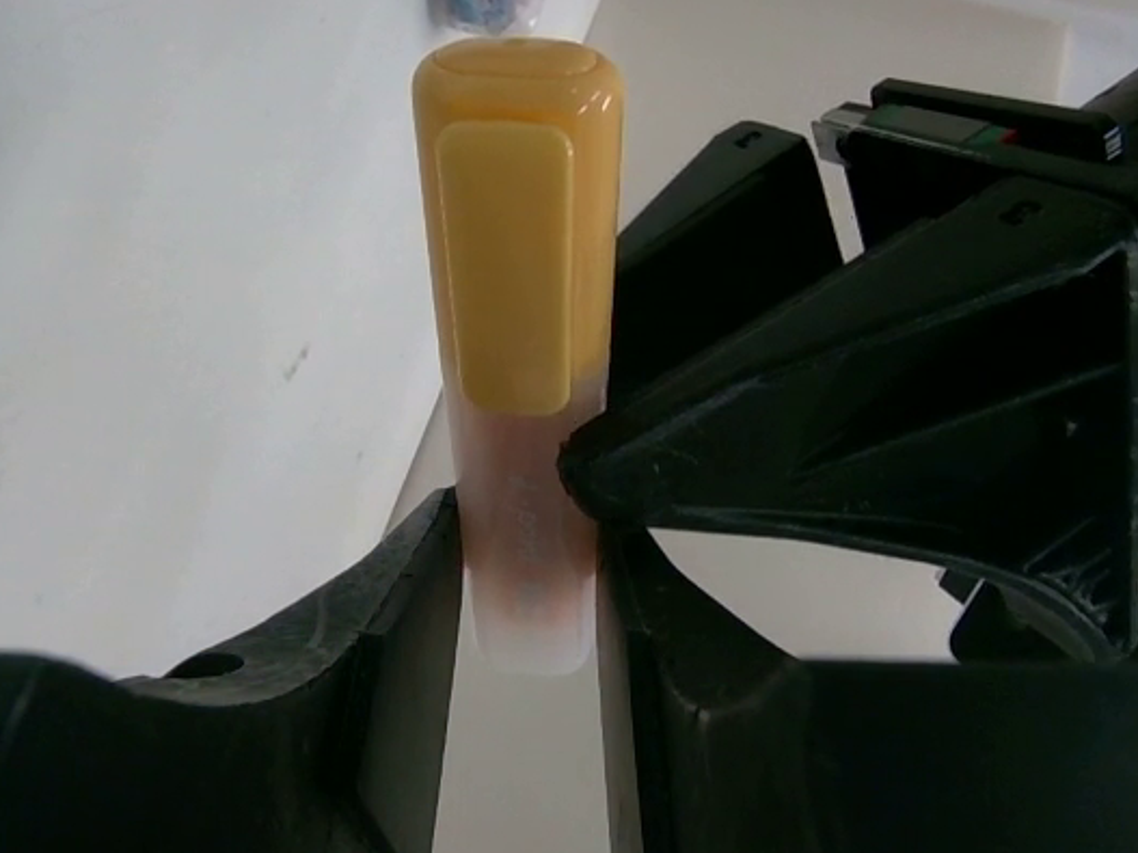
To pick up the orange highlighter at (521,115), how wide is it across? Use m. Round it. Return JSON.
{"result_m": 0.02}
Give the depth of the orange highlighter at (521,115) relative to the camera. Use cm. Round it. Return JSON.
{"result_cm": 9}
